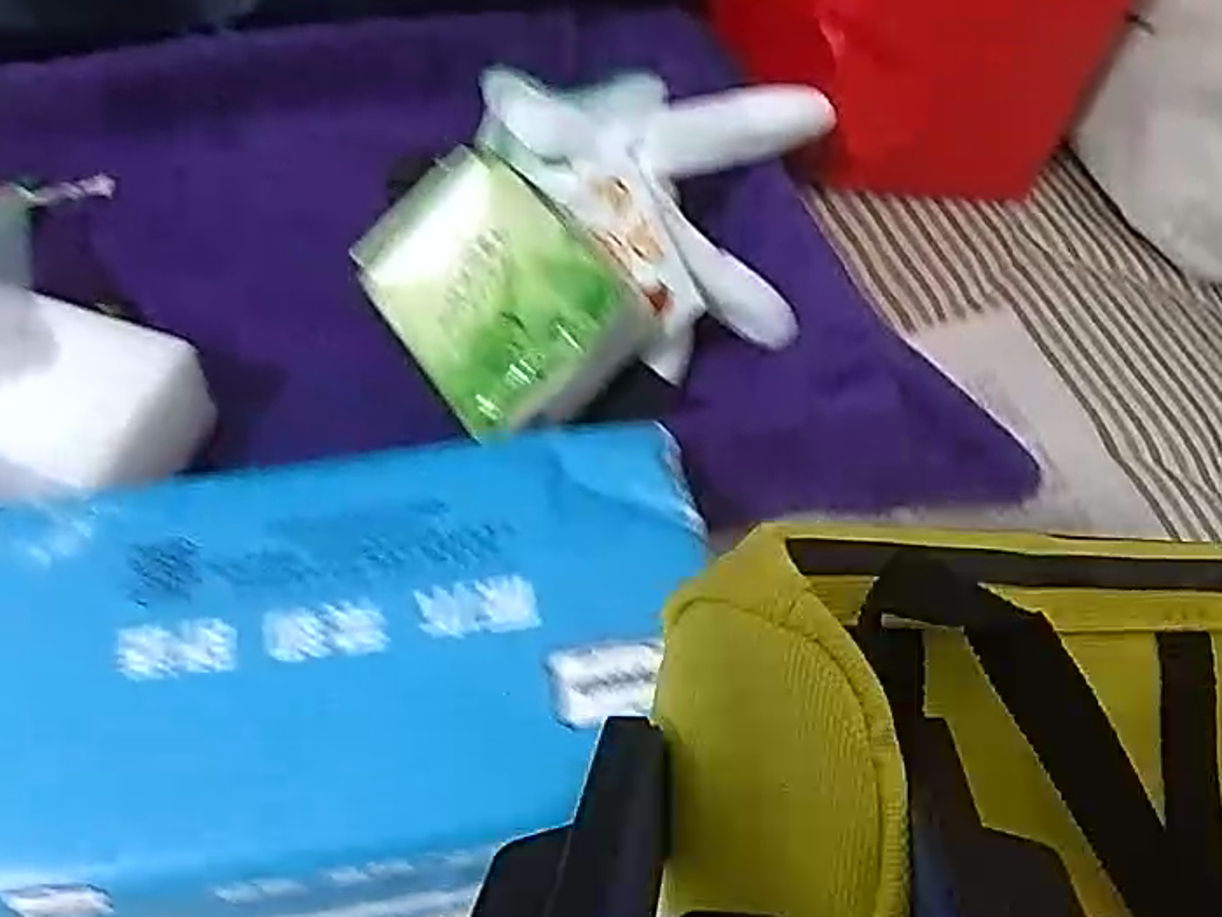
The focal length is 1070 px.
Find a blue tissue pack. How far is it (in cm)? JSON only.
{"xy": [260, 701], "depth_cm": 17.0}
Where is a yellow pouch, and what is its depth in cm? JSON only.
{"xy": [1133, 701], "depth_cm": 13.4}
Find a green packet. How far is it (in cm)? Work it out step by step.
Pixel: (484, 276)
Edge pixels: (419, 363), (578, 227)
Apparent size = √((578 − 419)² + (363 − 227)²) = 209 px
True size ≈ 5.6 cm
Depth = focal length × true size / apparent size = 1070 × 5.6 / 209 = 28.7 cm
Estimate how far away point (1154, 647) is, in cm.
13.8
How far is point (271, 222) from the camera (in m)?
0.32
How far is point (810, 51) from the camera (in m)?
0.35
